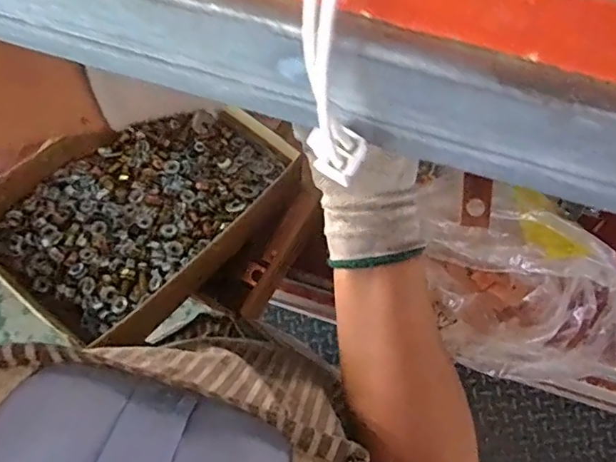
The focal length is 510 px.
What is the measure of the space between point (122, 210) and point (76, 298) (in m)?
0.071

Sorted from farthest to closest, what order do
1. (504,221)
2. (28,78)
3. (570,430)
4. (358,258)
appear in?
(570,430) > (504,221) > (358,258) > (28,78)

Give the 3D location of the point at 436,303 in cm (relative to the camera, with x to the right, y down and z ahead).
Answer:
(10.0, 5.6, 38.9)

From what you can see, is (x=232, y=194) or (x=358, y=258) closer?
(x=358, y=258)

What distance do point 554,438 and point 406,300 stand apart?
1187mm

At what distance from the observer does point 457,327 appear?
38.2 cm

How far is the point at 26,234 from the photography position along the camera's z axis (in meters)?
0.401

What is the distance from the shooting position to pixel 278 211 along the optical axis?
43.5 cm

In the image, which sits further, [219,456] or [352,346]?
[352,346]

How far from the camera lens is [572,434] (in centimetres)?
124.5

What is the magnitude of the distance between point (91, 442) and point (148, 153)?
254mm

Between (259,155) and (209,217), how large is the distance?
74 millimetres

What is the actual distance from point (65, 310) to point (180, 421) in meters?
0.169

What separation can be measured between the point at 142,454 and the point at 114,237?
197mm

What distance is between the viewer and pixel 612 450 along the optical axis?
1.210 m

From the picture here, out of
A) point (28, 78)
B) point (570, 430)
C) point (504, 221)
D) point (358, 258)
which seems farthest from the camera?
point (570, 430)

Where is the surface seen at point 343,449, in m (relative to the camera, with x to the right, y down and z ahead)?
(0.018, 0.106, 0.250)

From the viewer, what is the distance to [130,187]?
0.418 m

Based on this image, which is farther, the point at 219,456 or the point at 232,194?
the point at 232,194

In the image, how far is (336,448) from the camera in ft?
0.811

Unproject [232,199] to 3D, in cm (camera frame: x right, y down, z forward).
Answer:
(-5.8, -2.5, 42.4)

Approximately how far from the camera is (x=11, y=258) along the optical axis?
15.75 inches

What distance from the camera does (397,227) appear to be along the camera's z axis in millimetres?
324
